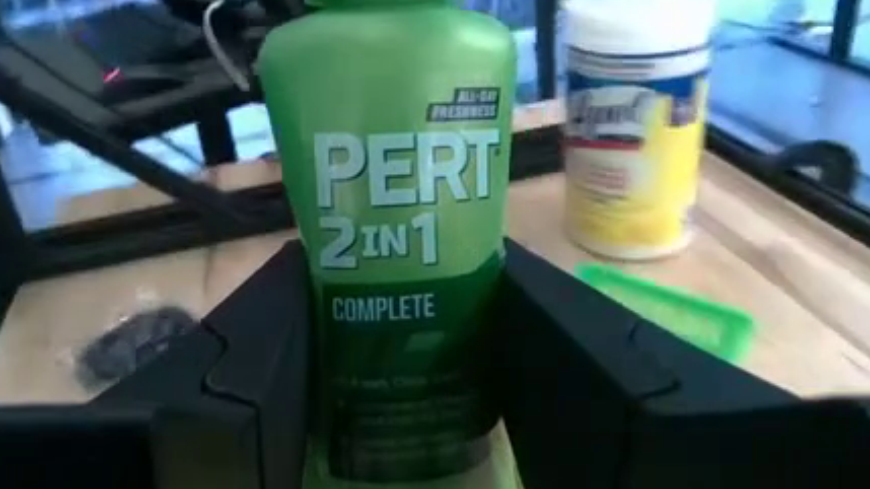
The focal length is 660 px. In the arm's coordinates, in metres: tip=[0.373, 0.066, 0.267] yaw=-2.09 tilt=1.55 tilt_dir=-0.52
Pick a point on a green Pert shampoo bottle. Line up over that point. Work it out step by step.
Green Pert shampoo bottle: pixel (386, 70)
Spot straight below the gripper: (406, 261)
Offset right in the image ~ 0.001 m
Offset up in the image ~ -0.016 m (measured in the arm's xy plane; from this camera angle, the point appears above the landing spot)
Image right, in the arm's axes = (cos(yaw), sin(yaw)) = (cos(-2.09), sin(-2.09)) = (-0.496, -0.868)
Image up, in the arm's axes = (-sin(yaw), cos(yaw)) = (0.868, -0.496)
Move = offset right * image right + offset up * image up = 0.001 * (-0.496, -0.868) + (-0.016) * (0.868, -0.496) = (-0.014, 0.007) m
New position = tip + move = (0.373, 0.066) + (-0.014, 0.007) = (0.359, 0.073) m
Distance to move = sqrt((-0.014)**2 + 0.007**2) = 0.016 m
Already lined up (within 0.02 m)? 0.016 < 0.02, so yes
